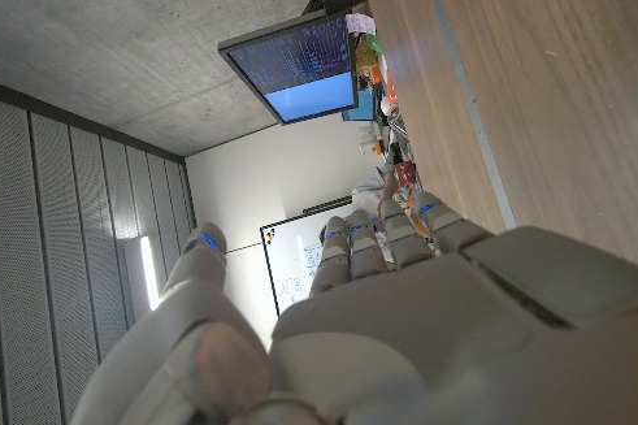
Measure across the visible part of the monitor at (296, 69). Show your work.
Actual span: about 36.3 cm
Edge pixels: (248, 83), (354, 54)
Span in pixels = sqrt((354 - 248)^2 + (83 - 54)^2) = 110 px
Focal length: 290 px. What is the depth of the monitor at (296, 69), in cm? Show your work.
Distance = focal length * actual span / span in pixels = 290 * 36.3 / 110 = 95.7 cm
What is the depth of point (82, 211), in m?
1.573
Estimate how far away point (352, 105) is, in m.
1.350
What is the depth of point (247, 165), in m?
2.456
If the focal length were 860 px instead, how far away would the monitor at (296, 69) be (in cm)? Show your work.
Distance = focal length * actual span / span in pixels = 860 * 36.3 / 110 = 283.8 cm
